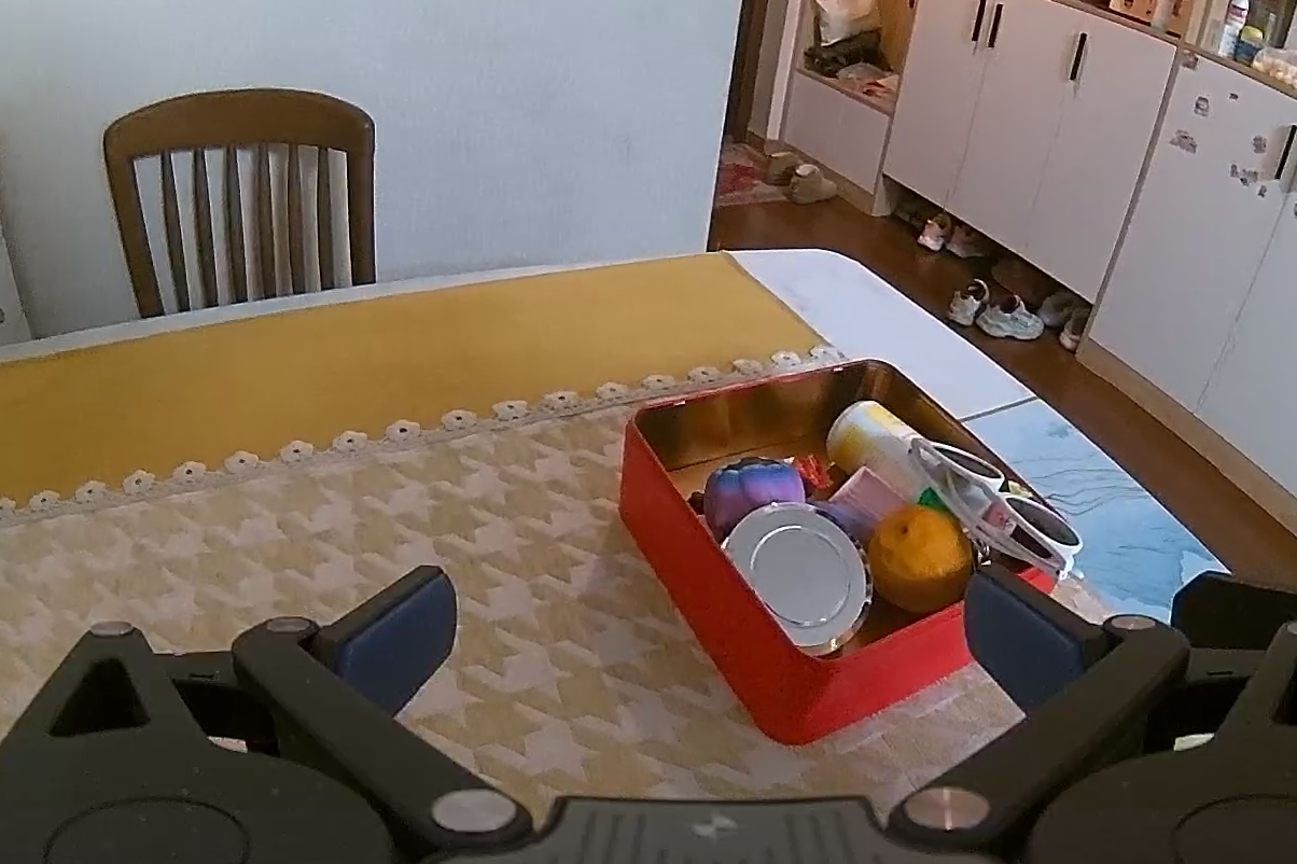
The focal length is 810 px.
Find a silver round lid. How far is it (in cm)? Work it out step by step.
Location: (798, 571)
Edges: (757, 508), (854, 632)
Apparent span = √((854 - 757)² + (632 - 508)²) = 157 px
Physical span ≈ 7.3 cm
Distance = focal length × physical span / apparent span = 810 × 7.3 / 157 = 37.7 cm
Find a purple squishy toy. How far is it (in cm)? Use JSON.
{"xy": [753, 493], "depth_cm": 39.2}
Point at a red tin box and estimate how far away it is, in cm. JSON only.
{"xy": [807, 698], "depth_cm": 31.0}
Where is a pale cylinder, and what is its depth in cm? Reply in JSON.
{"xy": [866, 434], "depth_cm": 45.0}
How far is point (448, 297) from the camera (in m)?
0.595
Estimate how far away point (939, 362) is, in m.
0.626
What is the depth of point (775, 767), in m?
0.321
